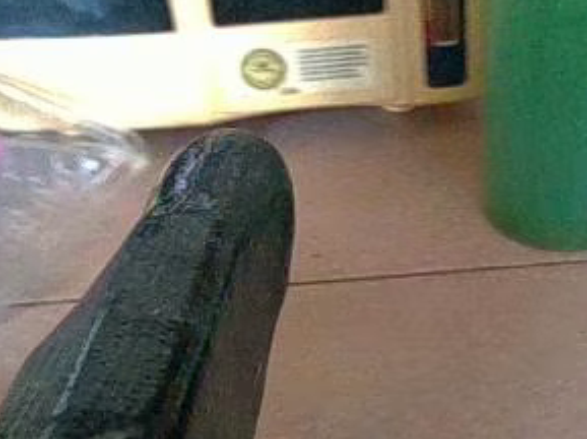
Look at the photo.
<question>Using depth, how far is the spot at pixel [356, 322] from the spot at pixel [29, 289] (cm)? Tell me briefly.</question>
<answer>From the spot at pixel [356, 322] to the spot at pixel [29, 289] it is 11.9 cm.</answer>
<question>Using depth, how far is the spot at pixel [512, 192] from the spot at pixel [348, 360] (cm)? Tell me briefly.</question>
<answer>From the spot at pixel [512, 192] to the spot at pixel [348, 360] it is 8.4 cm.</answer>
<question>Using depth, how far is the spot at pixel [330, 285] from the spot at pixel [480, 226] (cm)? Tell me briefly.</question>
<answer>From the spot at pixel [330, 285] to the spot at pixel [480, 226] it is 6.2 cm.</answer>
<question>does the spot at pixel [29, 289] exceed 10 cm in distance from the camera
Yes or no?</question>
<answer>Yes</answer>
